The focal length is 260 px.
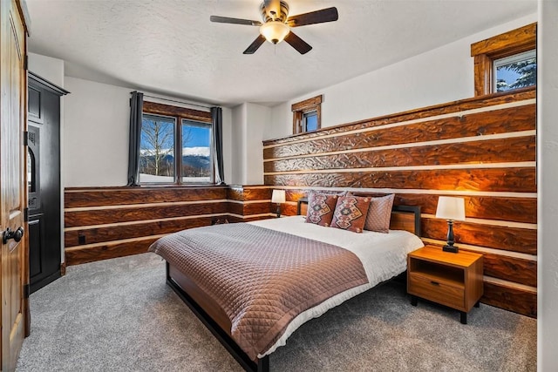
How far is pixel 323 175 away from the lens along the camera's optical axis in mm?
4266

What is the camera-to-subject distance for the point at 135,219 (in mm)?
4309

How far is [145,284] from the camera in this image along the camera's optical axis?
303 centimetres

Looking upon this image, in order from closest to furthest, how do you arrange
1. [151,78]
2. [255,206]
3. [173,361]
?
[173,361], [151,78], [255,206]

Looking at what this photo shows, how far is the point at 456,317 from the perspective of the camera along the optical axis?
7.53ft

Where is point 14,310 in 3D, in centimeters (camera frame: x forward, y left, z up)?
(170, 172, -81)

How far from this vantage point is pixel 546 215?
0.83 meters

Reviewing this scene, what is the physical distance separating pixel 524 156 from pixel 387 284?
184cm

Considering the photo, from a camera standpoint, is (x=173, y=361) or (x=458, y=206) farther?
(x=458, y=206)

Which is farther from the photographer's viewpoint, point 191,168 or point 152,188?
point 191,168

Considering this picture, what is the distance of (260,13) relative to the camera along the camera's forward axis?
243 cm

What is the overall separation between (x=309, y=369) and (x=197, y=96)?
4.61m

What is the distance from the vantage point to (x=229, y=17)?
233 cm

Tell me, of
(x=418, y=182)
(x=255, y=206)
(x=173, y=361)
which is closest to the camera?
(x=173, y=361)

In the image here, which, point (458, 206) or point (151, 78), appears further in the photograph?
point (151, 78)

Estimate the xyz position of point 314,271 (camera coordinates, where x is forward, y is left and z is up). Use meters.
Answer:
(1.88, -0.25, -0.61)

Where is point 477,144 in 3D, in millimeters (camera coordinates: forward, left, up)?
(2643, -2009, 424)

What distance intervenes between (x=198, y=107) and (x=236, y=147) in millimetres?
1107

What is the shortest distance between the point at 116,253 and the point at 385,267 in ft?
12.8

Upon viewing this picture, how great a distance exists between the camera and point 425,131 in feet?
9.93

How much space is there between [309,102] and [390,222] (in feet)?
8.48

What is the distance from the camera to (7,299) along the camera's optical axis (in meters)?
1.48

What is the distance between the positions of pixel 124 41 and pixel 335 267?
322 cm
